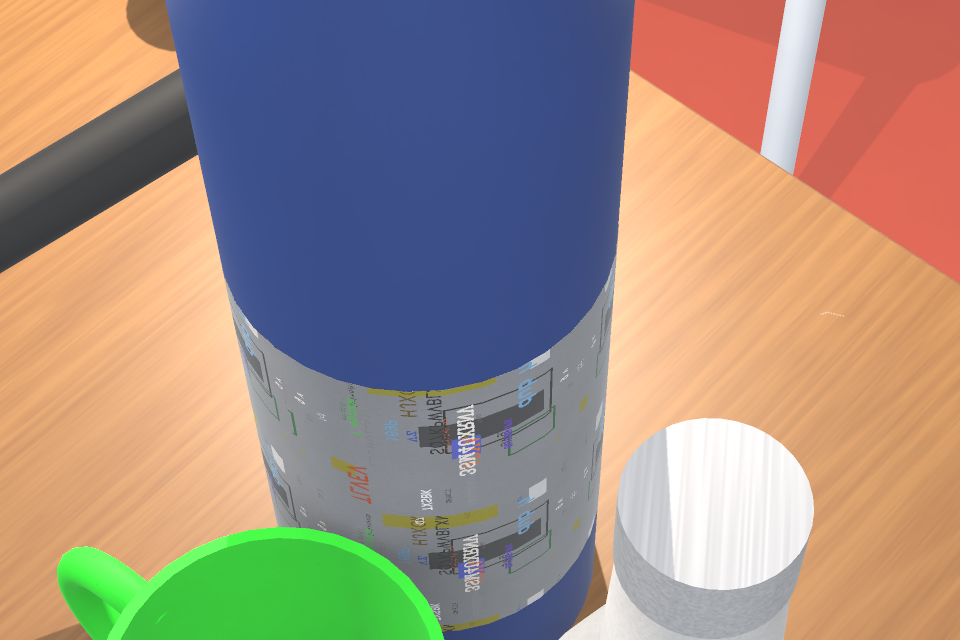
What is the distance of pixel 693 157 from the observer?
62.6 cm

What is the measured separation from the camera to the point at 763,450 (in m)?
0.295

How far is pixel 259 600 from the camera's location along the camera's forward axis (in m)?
0.476

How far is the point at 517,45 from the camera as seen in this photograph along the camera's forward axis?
1.069 feet

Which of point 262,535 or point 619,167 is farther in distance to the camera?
point 262,535

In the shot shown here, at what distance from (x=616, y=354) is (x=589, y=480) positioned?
11.4 centimetres

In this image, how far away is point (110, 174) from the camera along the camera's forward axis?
0.483m

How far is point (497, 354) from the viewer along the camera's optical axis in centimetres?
38.8

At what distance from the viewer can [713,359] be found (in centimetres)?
58.1

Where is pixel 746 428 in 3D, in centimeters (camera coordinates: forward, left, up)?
(29.8, -4.2, -1.7)

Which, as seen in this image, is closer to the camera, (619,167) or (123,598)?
(619,167)

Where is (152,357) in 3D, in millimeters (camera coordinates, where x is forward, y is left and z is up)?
(585, 101, -12)

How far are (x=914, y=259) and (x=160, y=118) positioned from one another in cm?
25.1

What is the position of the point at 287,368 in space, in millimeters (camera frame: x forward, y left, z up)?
(403, 41, -10)

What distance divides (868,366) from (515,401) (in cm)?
20.6

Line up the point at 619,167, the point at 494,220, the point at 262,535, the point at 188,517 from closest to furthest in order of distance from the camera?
the point at 494,220 < the point at 619,167 < the point at 262,535 < the point at 188,517

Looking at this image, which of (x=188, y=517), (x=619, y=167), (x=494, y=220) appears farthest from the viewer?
(x=188, y=517)

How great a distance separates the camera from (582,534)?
0.492m

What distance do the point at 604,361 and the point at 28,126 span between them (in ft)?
0.918

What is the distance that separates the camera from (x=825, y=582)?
1.764ft

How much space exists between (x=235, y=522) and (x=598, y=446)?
5.20 inches

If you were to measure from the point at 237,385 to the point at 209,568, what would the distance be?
0.131 metres

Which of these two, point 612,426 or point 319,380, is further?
point 612,426
